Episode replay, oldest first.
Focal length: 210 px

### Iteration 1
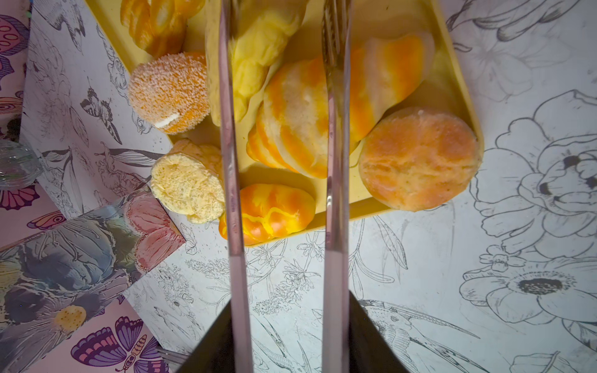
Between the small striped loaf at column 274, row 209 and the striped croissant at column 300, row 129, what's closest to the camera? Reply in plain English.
The striped croissant is closest.
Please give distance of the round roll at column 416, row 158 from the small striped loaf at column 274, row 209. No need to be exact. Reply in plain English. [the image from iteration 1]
I'd say 0.12 metres.
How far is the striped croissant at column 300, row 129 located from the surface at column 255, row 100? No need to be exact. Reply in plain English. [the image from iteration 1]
I get 0.08 metres.

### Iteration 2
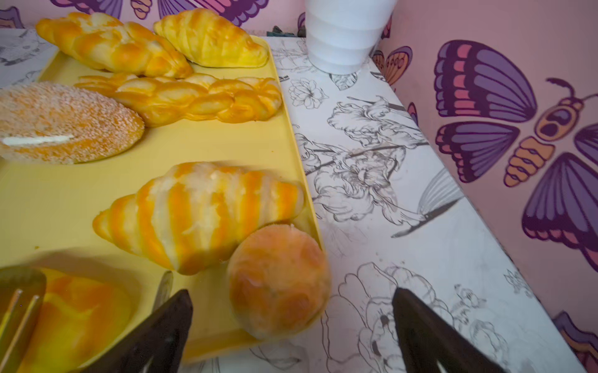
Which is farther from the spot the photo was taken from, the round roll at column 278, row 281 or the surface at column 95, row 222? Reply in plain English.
It would be the surface at column 95, row 222.
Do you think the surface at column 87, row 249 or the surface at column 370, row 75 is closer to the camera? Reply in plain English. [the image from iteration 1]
The nearer one is the surface at column 370, row 75.
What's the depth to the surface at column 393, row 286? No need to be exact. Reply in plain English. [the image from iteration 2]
Estimated at 0.17 metres.
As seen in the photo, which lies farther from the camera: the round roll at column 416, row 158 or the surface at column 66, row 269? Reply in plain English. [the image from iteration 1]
Farther: the surface at column 66, row 269
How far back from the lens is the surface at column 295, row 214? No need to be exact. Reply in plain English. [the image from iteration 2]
It's roughly 0.17 metres from the lens.
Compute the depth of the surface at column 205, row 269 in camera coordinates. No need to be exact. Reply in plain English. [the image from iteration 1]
Looks like 0.37 metres.
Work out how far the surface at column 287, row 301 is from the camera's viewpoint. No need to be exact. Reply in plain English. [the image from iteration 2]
0.12 metres, roughly.
